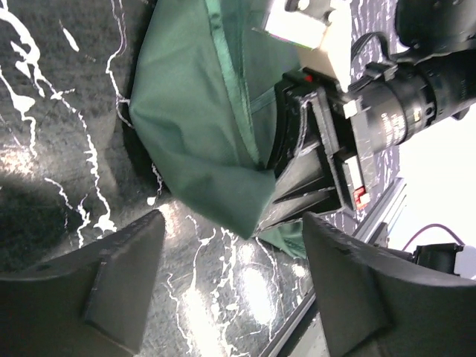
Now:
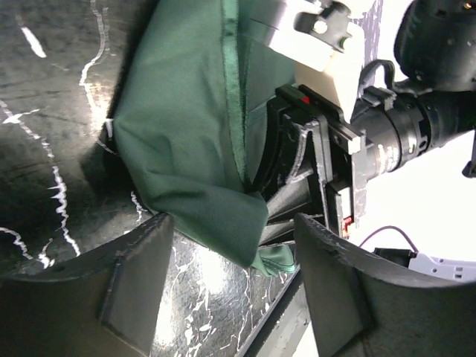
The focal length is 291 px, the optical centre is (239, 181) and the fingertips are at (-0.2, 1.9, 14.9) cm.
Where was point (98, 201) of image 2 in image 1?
[124, 167]
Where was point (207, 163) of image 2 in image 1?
[217, 146]
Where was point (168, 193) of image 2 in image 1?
[180, 171]
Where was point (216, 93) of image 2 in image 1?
[215, 81]
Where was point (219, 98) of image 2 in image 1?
[218, 86]
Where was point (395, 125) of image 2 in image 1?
[397, 94]
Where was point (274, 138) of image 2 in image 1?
[283, 118]
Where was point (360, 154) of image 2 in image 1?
[359, 119]
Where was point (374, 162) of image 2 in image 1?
[379, 131]
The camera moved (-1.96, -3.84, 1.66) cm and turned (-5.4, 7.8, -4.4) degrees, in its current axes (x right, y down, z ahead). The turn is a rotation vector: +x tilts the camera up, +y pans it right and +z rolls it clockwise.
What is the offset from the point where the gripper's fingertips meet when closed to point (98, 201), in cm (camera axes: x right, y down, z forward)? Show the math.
In image 1: (124, 167)
Lens distortion: small
With the camera's turn undone = (124, 167) rotated by (5.4, -7.8, 4.4) degrees = (76, 126)
Shift in y = 126 - 201 = -75 px
Pixels from centre = 126 - 181 = -55 px
Depth = (focal length * move down - pixels from centre * move ahead) / shift = (291 * (-3.84) - (-55) * 1.66) / (-75) = (-1117.44 - (-91.3)) / (-75) = -1026.14 / (-75) = 13.7 cm
Right of the camera = (x - centre x) * depth / focal length = (98 - 239) * 13.7 / 291 = -6.6 cm
Down from the camera = (y - centre y) * depth / focal length = (201 - 181) * 13.7 / 291 = 0.9 cm
From the fingertips = (right, down, depth) - fingertips = (-6.6, 0.9, 13.7) - (-0.2, 1.9, 14.9) = (-6.4, -1.0, -1.2) cm
Would the fingertips close on that exact spot? no
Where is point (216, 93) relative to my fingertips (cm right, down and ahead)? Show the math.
In image 1: (215, 81)
Lens distortion: small
With the camera's turn undone = (215, 81) rotated by (5.4, -7.8, 4.4) degrees = (182, 44)
Shift in y = 44 - 93 = -49 px
Pixels from centre = 44 - 181 = -137 px
Depth = (focal length * move down - pixels from centre * move ahead) / shift = (291 * (-3.84) - (-137) * 1.66) / (-49) = (-1117.44 - (-227.42)) / (-49) = -890.02 / (-49) = 18.2 cm
Right of the camera = (x - centre x) * depth / focal length = (216 - 239) * 18.2 / 291 = -1.4 cm
Down from the camera = (y - centre y) * depth / focal length = (93 - 181) * 18.2 / 291 = -5.5 cm
From the fingertips = (right, down, depth) - fingertips = (-1.4, -5.5, 18.2) - (-0.2, 1.9, 14.9) = (-1.2, -7.4, 3.3) cm
Would the fingertips close on that exact spot? no
